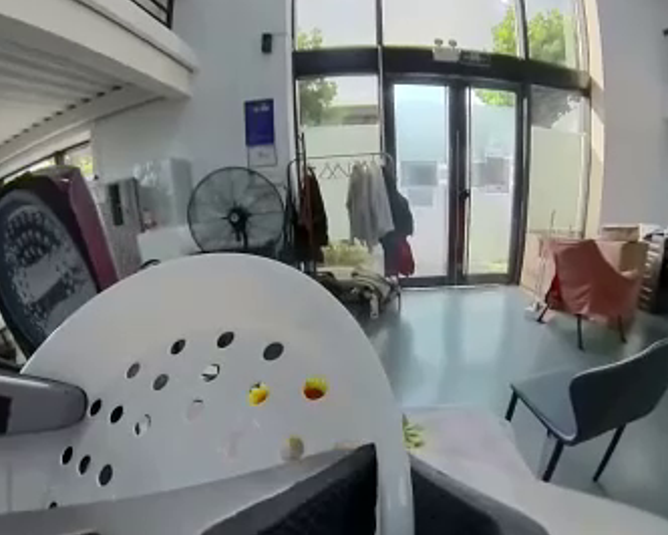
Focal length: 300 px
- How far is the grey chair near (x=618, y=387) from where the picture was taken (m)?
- I'd estimate 0.548 meters.
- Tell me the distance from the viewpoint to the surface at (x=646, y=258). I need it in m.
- Roughly 2.014 meters from the viewpoint.
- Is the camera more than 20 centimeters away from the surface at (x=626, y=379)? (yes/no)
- yes
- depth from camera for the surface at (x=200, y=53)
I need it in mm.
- Maybe 2816 millimeters.
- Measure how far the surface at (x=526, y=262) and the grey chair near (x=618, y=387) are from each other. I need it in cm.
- Roughly 300.5 centimeters in a straight line.
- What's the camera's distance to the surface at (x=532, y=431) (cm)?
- It's 120.1 centimeters away.
